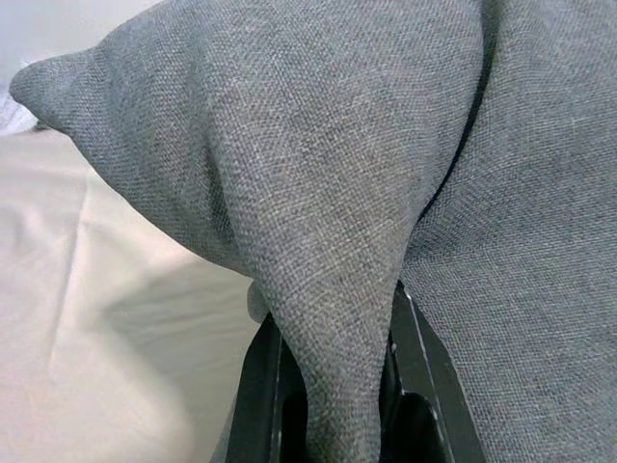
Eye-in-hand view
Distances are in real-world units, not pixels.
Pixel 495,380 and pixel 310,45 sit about 83 mm from each other.
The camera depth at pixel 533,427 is 84 mm.
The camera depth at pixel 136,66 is 95 mm.
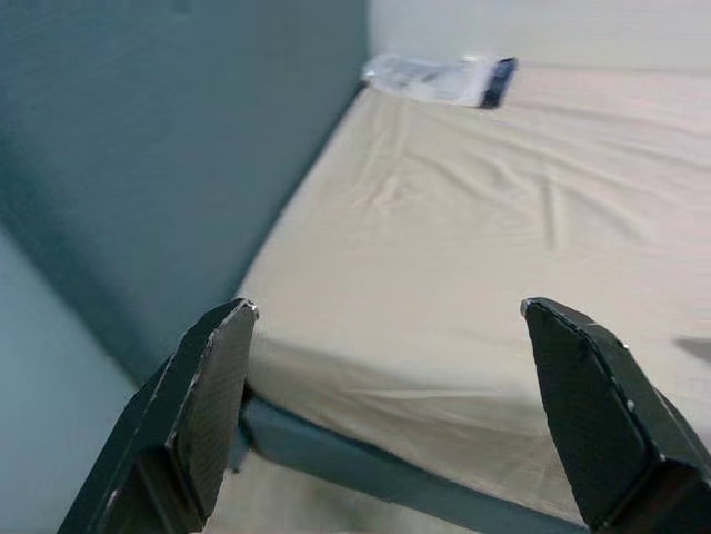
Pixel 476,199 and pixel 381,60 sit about 479 mm from each other.
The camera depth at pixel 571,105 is 837 mm.
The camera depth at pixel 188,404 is 71 mm.
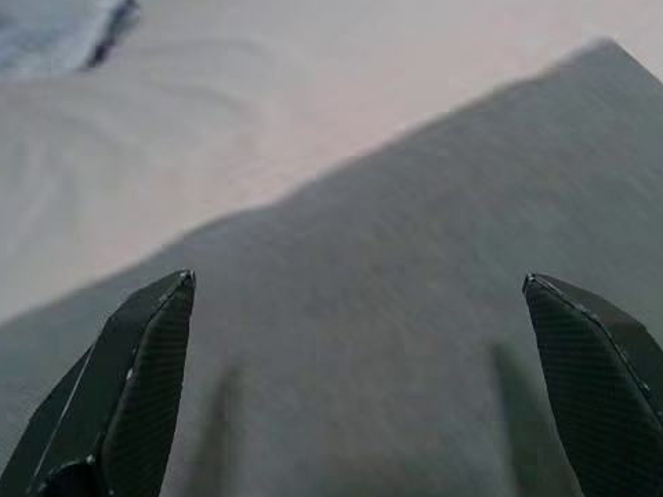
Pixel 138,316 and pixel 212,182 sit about 373 mm from each other.
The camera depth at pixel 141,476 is 80 mm.
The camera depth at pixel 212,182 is 451 mm.
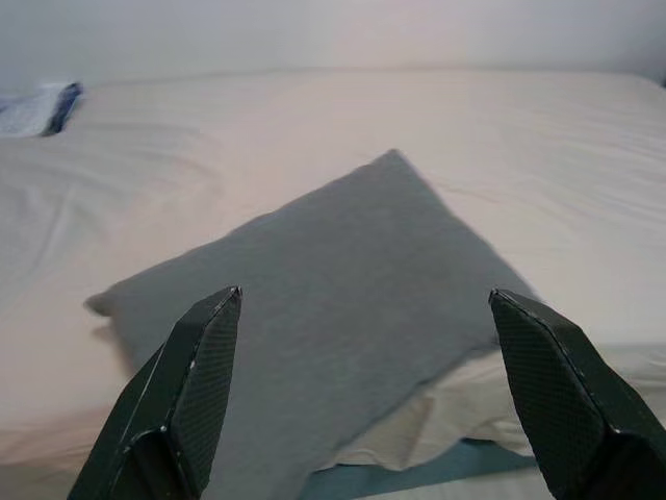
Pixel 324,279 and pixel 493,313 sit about 278 mm from each other.
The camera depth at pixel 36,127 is 859 mm.
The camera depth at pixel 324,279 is 386 mm.
